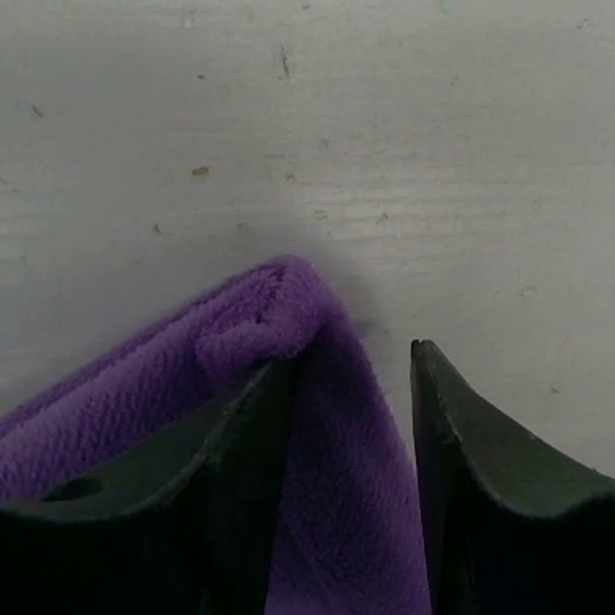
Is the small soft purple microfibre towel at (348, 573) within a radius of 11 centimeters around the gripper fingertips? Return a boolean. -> true
